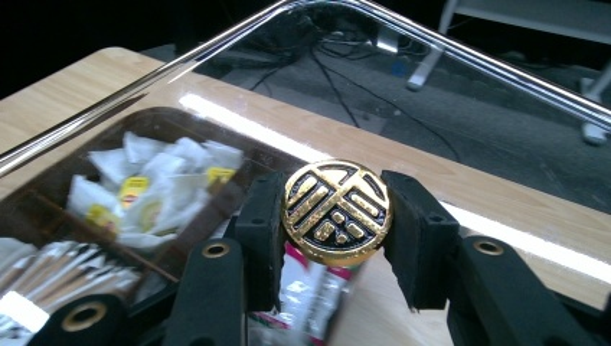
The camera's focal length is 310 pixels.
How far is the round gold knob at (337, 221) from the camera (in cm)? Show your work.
Real size ≈ 3.1 cm
Edge pixels: (337, 160), (337, 265)
Size in the image = 265 − 160 = 105 px
Depth = focal length × real size / size in the image = 310 × 3.1 / 105 = 9.2 cm
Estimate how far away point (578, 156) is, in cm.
125.7
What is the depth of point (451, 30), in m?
1.82
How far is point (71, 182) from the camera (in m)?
0.26
